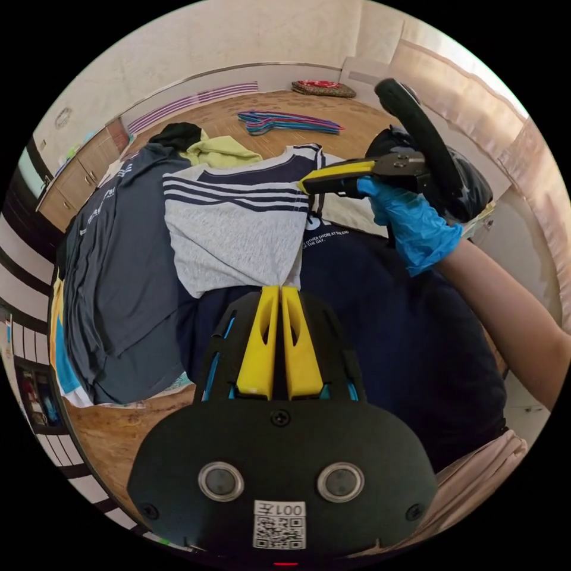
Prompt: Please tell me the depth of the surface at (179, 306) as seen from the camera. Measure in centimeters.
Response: about 20.7 centimeters

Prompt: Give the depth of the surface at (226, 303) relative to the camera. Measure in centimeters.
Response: about 19.6 centimeters

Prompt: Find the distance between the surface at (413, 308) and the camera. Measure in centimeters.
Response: about 21.8 centimeters

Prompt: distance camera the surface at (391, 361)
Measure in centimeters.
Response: about 19.3 centimeters

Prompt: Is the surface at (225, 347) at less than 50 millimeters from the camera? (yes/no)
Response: no

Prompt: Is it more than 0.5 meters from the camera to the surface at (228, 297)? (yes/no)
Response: no

